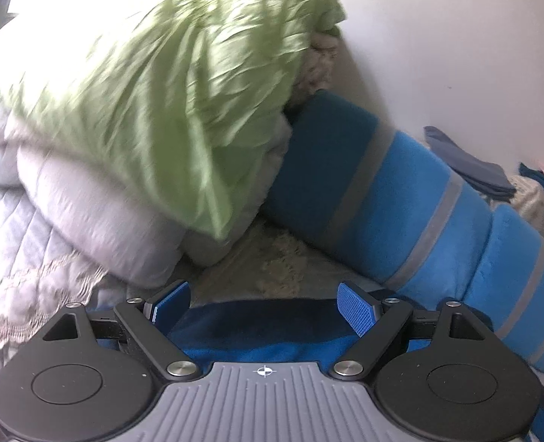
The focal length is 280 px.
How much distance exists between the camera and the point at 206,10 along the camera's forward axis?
25.8 centimetres

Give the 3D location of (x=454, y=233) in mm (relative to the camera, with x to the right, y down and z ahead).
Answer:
(413, 28, 540)

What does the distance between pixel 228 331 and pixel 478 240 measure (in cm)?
59.6

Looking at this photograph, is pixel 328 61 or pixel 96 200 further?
pixel 328 61

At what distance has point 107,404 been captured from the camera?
0.042 meters

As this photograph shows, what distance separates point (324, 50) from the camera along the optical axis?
68.4 centimetres

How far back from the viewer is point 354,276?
1.984 feet

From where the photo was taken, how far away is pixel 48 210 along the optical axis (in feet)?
1.020

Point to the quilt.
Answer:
[21, 241]

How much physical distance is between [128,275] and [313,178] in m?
0.389

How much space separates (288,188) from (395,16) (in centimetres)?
72.1

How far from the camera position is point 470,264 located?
544mm

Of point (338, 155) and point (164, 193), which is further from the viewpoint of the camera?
point (338, 155)

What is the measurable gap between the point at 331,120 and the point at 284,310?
1.276ft

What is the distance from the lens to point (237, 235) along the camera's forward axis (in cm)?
49.1

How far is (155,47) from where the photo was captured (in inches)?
8.35

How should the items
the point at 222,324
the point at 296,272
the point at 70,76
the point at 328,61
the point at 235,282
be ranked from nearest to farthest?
the point at 70,76
the point at 222,324
the point at 235,282
the point at 296,272
the point at 328,61

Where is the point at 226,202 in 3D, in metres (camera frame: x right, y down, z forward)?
(-0.044, -0.018, 0.267)
